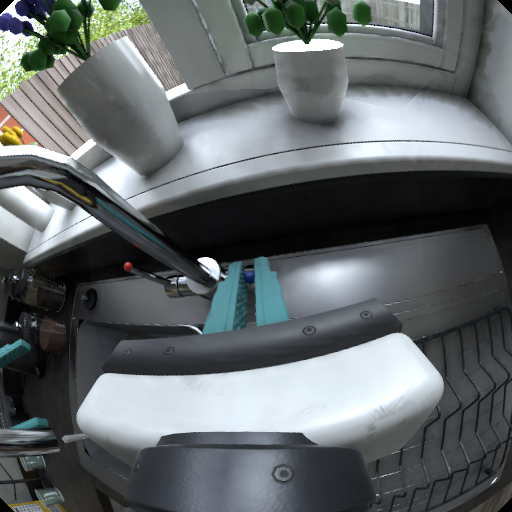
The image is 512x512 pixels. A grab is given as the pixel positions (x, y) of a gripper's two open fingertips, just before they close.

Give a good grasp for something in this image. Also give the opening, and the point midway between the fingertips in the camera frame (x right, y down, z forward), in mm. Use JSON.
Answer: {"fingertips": [[86, 314], [94, 284]], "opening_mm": 73, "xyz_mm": [-374, 98, 370]}

